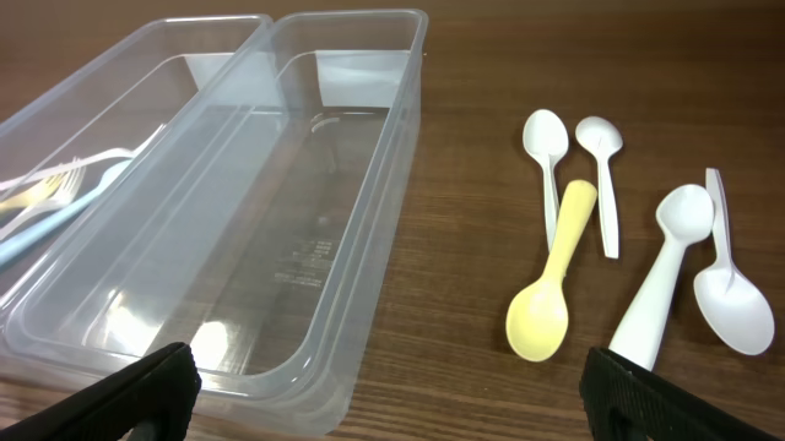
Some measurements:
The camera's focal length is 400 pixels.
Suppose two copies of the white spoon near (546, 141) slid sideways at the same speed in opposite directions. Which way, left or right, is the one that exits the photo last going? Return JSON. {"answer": "left"}
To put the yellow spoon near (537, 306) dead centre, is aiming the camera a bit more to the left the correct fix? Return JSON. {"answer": "no"}
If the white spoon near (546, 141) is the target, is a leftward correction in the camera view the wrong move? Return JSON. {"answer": "yes"}
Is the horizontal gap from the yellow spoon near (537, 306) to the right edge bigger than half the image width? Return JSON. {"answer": "no"}
